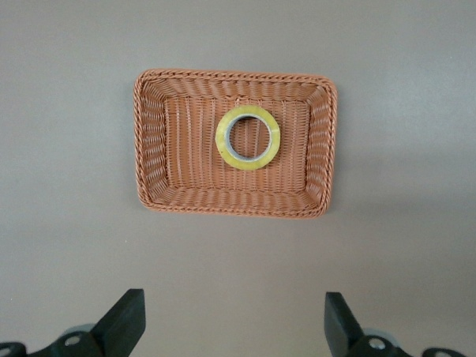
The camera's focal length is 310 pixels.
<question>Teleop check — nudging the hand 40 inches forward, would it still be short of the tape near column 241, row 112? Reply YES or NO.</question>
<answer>NO.</answer>
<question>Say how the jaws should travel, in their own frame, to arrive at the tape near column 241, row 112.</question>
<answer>Left: 0.6 inches, up: 6.6 inches, forward: 14.9 inches.</answer>
